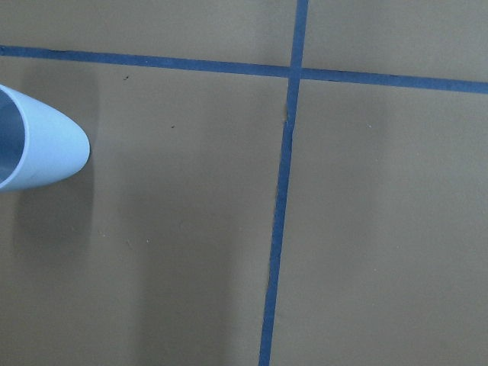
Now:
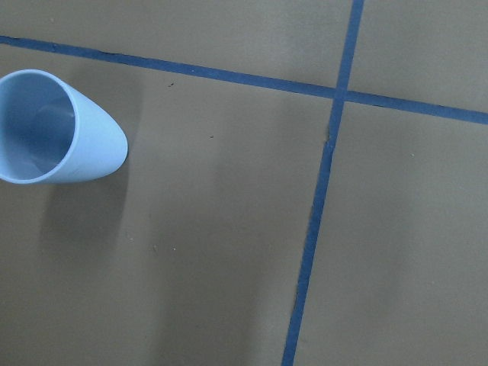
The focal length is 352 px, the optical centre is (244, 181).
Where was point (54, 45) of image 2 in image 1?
[2, 47]
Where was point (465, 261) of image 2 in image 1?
[427, 224]
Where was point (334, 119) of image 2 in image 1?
[291, 98]
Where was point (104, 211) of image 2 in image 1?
[73, 211]
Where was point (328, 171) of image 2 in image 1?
[289, 150]
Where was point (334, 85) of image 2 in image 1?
[288, 64]
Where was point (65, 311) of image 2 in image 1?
[47, 312]
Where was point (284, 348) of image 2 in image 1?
[263, 324]
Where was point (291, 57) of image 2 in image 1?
[243, 39]
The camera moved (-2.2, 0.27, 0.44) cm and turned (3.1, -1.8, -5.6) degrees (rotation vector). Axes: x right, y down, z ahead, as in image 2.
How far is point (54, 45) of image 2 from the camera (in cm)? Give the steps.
Match in image 1: (2, 47)
Lens distortion: small
Corrected for the turn = (2, 47) rotated by (-3.1, 1.8, 5.6) degrees = (35, 49)
Shift in x = 35 − 54 = -19 px
Pixels from centre = 35 − 244 = -209 px
Depth = (focal length × move right − pixels from centre × move ahead) ÷ shift = (352 × (-2.2) − (-209) × 0.44) ÷ (-19) = (-774.4 − (-91.96)) ÷ (-19) = -682.44 ÷ (-19) = 35.9 cm
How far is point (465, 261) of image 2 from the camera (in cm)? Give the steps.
Match in image 1: (427, 224)
Lens distortion: small
Corrected for the turn = (427, 224) rotated by (-3.1, 1.8, 5.6) degrees = (437, 263)
Shift in x = 437 − 465 = -28 px
Pixels from centre = 437 − 244 = 193 px
Depth = (focal length × move right − pixels from centre × move ahead) ÷ shift = (352 × (-2.2) − 193 × 0.44) ÷ (-28) = (-774.4 − 84.92) ÷ (-28) = -859.32 ÷ (-28) = 30.7 cm
